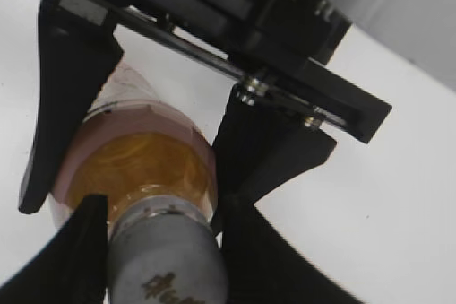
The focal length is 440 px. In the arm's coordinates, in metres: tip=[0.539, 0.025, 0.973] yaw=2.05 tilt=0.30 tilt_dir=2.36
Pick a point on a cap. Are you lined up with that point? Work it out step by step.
Cap: at (167, 281)
Going straight down, the gripper lands at: (167, 230)
Error right in the image ~ -0.006 m
Error up in the image ~ -0.001 m
Image right, in the arm's axes = (cos(yaw), sin(yaw)) = (cos(2.05), sin(2.05)) = (-0.461, 0.887)
Image up, in the arm's axes = (-sin(yaw), cos(yaw)) = (-0.887, -0.461)
Move = error right * image right + error up * image up = -0.006 * (-0.461, 0.887) + (-0.001) * (-0.887, -0.461) = (0.004, -0.005) m
New position = tip + move = (0.539, 0.025) + (0.004, -0.005) = (0.543, 0.020) m
Length of the move = sqrt(0.004**2 + (-0.005)**2) = 0.006 m
Lined up (within 0.02 m)? 0.006 < 0.02, so yes
